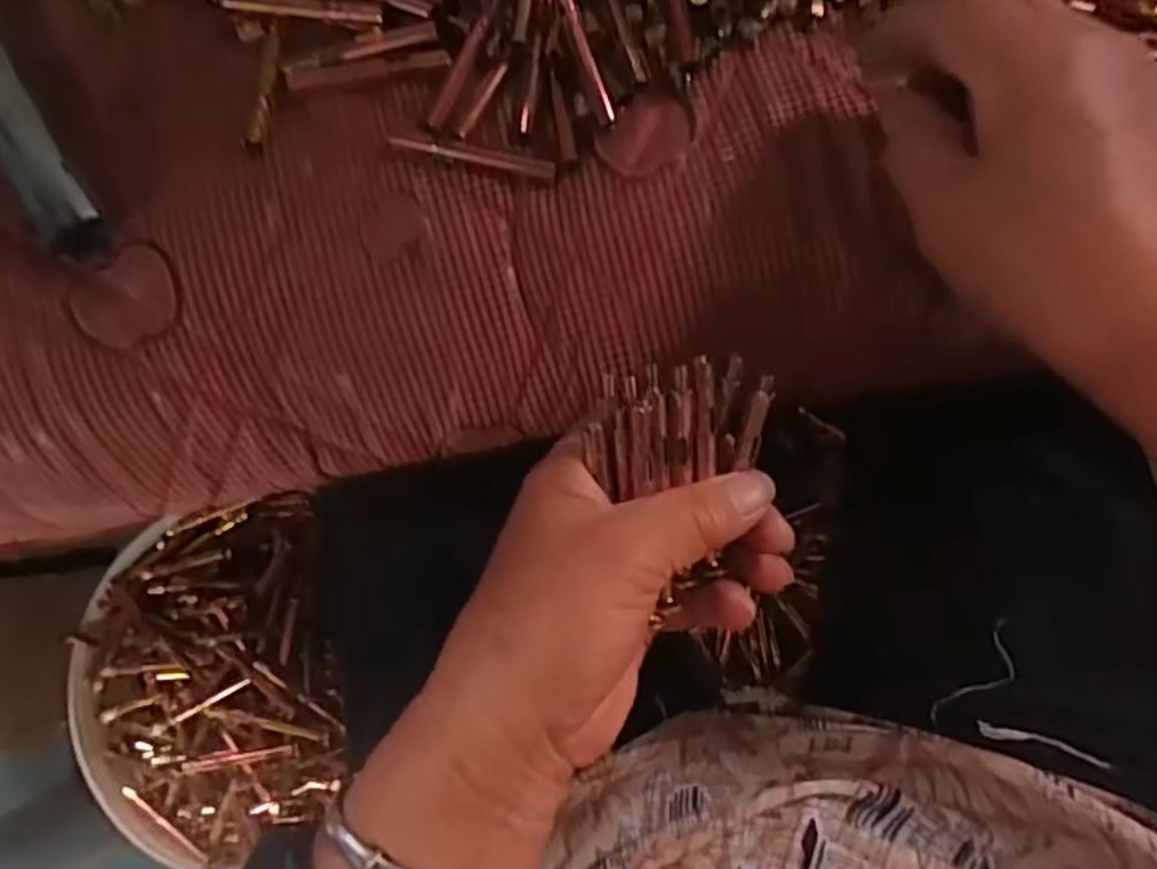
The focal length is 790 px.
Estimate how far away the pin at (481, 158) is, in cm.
28.0
